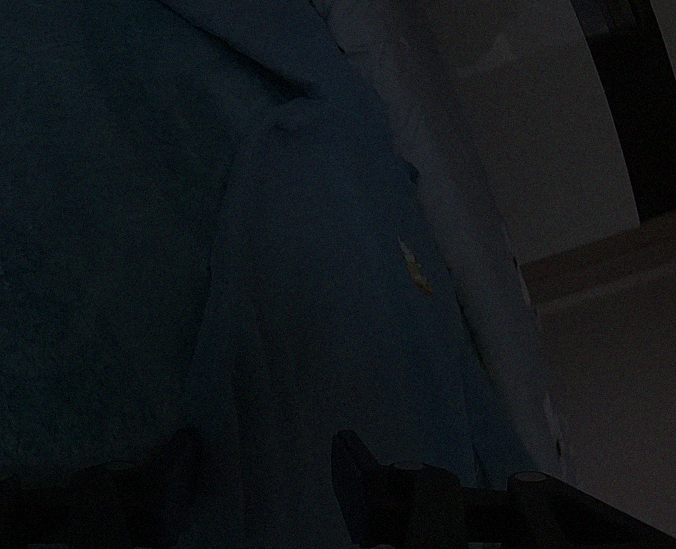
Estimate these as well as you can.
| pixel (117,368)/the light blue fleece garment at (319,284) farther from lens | light blue fleece garment at (319,284) |
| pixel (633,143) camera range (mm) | 1784 |
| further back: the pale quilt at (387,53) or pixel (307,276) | pale quilt at (387,53) |
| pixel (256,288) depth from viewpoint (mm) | 227 |
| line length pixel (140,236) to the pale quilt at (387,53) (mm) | 460 |
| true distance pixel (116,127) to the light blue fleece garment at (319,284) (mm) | 141 |
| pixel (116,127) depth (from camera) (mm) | 174 |
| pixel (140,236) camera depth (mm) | 169 |
